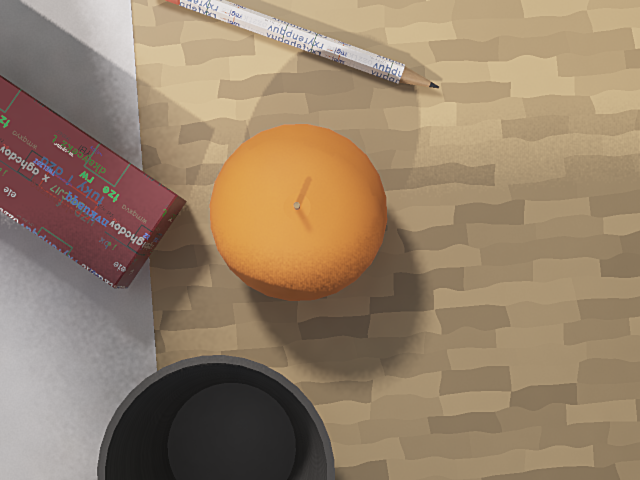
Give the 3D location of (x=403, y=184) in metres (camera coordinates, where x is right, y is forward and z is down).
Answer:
(0.038, 0.544, -0.025)

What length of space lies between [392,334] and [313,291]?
0.213 feet

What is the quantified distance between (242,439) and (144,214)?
4.39 inches

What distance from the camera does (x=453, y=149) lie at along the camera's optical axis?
54.5 centimetres

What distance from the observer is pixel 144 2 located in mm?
548

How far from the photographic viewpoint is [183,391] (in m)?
0.510

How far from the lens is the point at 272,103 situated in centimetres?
54.6

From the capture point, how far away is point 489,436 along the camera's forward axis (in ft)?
1.767

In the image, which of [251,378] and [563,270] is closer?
[251,378]

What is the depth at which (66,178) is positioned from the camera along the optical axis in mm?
507

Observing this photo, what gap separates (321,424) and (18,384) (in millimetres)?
161

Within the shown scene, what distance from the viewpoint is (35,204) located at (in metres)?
0.507

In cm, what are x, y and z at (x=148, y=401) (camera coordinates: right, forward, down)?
(-6.9, 47.6, 6.5)

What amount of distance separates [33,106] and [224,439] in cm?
16.9

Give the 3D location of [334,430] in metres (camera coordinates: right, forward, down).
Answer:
(0.007, 0.539, 0.086)

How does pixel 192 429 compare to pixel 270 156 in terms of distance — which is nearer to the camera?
pixel 270 156

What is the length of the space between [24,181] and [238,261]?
100 millimetres

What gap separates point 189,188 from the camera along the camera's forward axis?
1.784 feet

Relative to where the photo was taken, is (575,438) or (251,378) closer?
(251,378)

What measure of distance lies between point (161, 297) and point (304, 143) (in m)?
0.109

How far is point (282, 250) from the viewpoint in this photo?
0.476m
